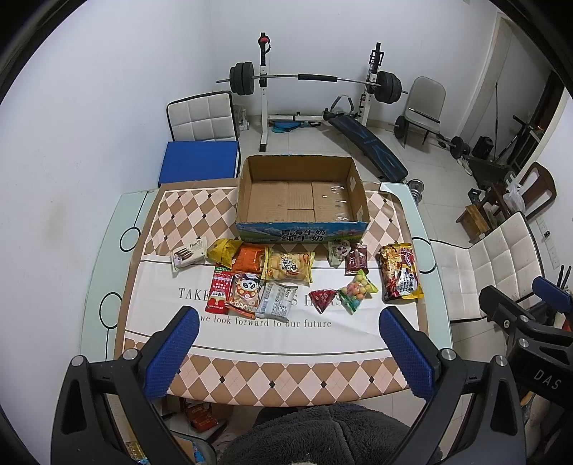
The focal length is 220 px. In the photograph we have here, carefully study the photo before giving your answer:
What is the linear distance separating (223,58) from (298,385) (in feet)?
7.730

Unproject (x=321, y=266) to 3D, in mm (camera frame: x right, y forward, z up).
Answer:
(90, 594, -67)

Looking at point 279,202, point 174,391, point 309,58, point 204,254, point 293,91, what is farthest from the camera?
point 293,91

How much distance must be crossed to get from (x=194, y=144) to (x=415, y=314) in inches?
52.40

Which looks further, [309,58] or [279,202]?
[309,58]

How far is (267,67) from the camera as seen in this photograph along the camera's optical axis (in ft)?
4.817

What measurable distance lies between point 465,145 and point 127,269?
11.238ft

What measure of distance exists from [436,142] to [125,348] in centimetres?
335.5

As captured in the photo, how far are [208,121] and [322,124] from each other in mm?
1517

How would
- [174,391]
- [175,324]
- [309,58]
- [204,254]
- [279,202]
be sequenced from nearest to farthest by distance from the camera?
1. [175,324]
2. [174,391]
3. [204,254]
4. [279,202]
5. [309,58]

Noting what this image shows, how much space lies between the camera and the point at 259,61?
1.511 metres

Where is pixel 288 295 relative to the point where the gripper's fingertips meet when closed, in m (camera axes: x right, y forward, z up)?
(0.001, 0.403, -0.097)

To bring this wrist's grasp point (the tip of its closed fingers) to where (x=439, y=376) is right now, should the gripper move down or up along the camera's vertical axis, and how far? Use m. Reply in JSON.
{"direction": "down", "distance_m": 0.020}

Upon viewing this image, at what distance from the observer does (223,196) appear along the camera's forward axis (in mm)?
725

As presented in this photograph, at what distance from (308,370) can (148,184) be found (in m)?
1.088

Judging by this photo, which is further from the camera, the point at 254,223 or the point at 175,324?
the point at 254,223

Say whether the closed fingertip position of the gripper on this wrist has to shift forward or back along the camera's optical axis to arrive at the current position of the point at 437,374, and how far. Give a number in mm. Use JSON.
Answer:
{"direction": "back", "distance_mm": 69}

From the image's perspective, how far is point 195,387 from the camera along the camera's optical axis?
422 mm

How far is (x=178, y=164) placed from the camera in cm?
107.2

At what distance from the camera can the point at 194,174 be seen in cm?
107.9

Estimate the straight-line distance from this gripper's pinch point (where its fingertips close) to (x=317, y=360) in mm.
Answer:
424

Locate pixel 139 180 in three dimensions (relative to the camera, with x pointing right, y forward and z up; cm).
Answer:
(-72.1, 85.6, 30.0)

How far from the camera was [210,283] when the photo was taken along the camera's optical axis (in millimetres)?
566

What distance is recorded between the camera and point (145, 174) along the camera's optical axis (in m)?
0.903

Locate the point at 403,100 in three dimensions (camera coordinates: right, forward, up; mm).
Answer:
(1280, 1847, 1585)

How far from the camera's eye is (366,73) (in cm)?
160.6
